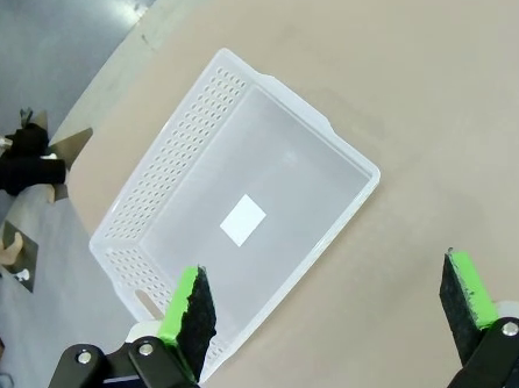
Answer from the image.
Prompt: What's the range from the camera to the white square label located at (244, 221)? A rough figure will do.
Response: Approximately 0.47 m.

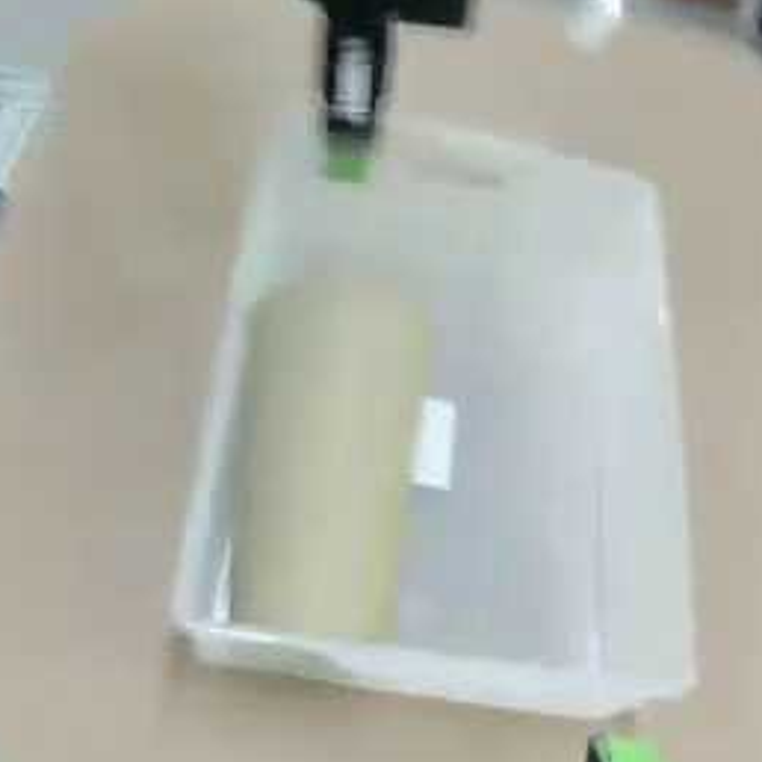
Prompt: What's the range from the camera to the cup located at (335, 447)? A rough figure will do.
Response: Approximately 0.44 m.

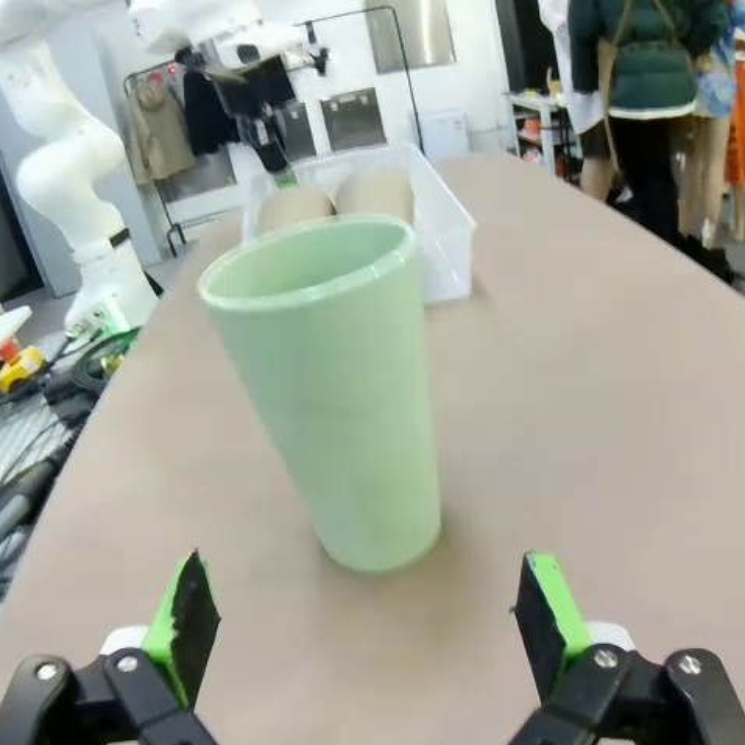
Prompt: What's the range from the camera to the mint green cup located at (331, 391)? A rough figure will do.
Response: Approximately 0.20 m.

